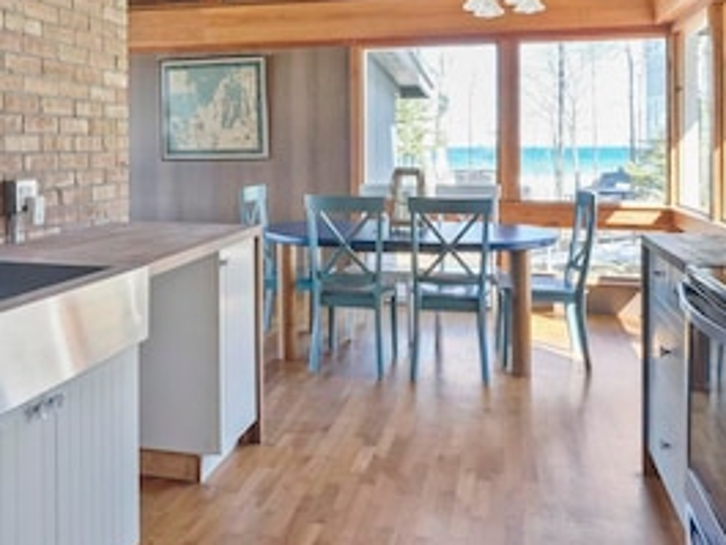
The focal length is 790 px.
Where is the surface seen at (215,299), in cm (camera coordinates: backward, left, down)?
(-273, 52, 8)

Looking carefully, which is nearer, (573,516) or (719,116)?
(573,516)

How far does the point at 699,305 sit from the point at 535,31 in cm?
391

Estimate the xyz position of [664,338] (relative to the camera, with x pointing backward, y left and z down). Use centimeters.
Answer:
(-253, -91, 18)

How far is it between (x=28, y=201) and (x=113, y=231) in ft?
1.26

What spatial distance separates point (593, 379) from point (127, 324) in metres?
2.84

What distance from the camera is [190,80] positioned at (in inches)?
236

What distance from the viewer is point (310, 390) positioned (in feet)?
13.0

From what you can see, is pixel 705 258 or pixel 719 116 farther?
pixel 719 116

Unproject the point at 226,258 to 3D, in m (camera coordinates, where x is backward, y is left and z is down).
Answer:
(-2.74, 0.48, -0.06)

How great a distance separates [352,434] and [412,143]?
300 cm

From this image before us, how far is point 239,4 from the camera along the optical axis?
225 inches

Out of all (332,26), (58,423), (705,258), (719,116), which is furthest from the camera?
(332,26)

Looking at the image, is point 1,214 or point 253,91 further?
point 253,91

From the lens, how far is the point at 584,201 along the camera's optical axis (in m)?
4.23

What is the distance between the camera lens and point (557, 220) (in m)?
5.58

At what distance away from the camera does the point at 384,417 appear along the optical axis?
11.7 feet

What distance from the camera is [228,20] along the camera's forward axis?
226 inches

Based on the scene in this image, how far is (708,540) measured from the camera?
1956 millimetres

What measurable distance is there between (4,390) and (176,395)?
53.4 inches

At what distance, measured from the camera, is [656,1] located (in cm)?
506

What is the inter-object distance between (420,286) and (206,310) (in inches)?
60.9

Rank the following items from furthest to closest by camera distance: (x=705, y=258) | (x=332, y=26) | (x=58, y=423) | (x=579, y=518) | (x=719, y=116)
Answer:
1. (x=332, y=26)
2. (x=719, y=116)
3. (x=579, y=518)
4. (x=705, y=258)
5. (x=58, y=423)
